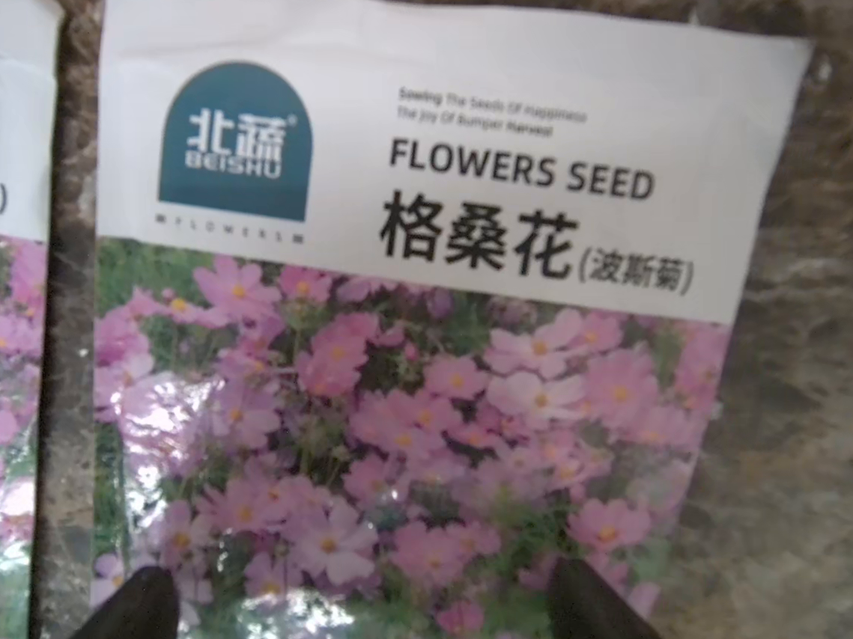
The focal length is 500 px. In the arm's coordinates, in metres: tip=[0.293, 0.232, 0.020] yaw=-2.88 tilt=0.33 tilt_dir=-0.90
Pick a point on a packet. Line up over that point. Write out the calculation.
Packet: pixel (430, 218)
Where the gripper would land: (365, 581)
Error right in the image ≈ 0.010 m
Error up in the image ≈ 0.065 m
Image right, in the arm's axes = (cos(yaw), sin(yaw)) = (cos(-2.88), sin(-2.88)) = (-0.966, -0.259)
Image up, in the arm's axes = (-sin(yaw), cos(yaw)) = (0.259, -0.966)
Move = error right × image right + error up × image up = 0.010 × (-0.966, -0.259) + 0.065 × (0.259, -0.966) = (0.007, -0.065) m
New position = tip + move = (0.293, 0.232) + (0.007, -0.065) = (0.300, 0.167) m
Length of the move = √(0.007² + (-0.065)²) = 0.065 m
Lined up already (within 0.02 m)? 0.065 ≥ 0.02, so no
